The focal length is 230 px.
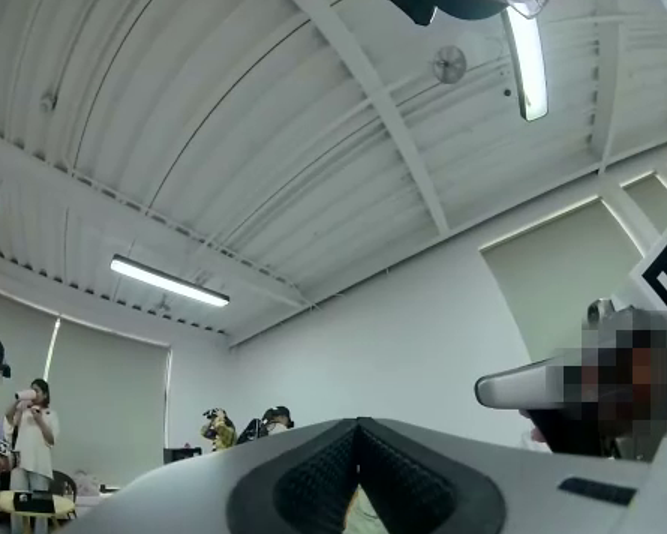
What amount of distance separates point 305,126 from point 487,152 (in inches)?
55.30

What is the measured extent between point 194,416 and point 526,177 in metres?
5.056

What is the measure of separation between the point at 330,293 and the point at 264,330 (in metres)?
1.478

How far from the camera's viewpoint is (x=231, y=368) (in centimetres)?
351.4

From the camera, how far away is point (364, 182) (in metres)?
1.749

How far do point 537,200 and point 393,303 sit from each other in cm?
184.3

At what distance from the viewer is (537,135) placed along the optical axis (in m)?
1.348

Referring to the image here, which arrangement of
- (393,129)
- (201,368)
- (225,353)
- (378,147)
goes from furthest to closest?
(225,353) → (201,368) → (378,147) → (393,129)

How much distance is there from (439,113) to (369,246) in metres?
1.387

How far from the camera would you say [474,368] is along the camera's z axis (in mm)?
1505

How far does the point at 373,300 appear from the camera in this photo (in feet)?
7.888

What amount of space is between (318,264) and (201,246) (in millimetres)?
1195

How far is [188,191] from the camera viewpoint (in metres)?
1.586

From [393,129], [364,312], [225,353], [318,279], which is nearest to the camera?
[393,129]

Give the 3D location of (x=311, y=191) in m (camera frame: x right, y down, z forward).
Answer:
(-0.178, -0.594, 1.767)

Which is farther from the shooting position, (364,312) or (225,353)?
(225,353)

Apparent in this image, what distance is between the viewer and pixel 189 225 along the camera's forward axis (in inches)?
72.19

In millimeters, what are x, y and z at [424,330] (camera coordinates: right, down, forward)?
(844, 577, 1913)

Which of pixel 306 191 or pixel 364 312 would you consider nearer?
pixel 306 191

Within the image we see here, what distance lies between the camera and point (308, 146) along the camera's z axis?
1.404 m

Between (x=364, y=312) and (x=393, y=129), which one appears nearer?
(x=393, y=129)

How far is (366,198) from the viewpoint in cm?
188.1

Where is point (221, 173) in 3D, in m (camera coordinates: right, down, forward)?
(-0.799, -0.682, 1.532)
